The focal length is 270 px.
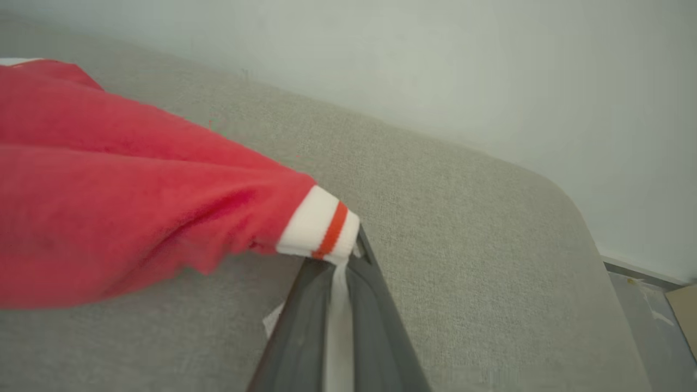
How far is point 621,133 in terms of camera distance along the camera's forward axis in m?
0.432

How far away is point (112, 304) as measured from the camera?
0.150 m

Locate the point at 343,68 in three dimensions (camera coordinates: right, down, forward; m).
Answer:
(-0.008, -0.240, 0.428)

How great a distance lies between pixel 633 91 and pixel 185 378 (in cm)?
63.8

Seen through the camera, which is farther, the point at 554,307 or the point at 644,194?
the point at 644,194

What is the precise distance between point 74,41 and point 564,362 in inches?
22.65

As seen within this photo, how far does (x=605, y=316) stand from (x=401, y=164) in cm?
24.0

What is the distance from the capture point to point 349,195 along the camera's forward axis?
23.0cm

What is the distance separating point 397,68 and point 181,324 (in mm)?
433

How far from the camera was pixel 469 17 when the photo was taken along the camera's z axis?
1.144 feet

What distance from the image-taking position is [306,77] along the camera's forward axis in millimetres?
447

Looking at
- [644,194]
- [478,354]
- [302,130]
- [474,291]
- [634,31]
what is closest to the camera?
[478,354]

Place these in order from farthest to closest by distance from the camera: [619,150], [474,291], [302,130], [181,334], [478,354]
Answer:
1. [619,150]
2. [302,130]
3. [474,291]
4. [478,354]
5. [181,334]

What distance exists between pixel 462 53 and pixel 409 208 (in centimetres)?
29.5

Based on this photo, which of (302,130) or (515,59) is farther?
(515,59)

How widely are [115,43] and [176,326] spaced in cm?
34.4

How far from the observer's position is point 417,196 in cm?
25.2

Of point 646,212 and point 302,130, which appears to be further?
point 646,212

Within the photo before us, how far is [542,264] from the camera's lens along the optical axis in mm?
247

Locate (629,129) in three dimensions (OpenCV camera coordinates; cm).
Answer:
(47.3, -14.7, 42.4)

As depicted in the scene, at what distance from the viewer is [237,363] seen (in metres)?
0.149

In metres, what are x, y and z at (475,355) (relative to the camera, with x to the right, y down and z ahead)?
(0.088, 0.096, 0.183)

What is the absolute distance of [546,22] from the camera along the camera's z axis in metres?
0.337
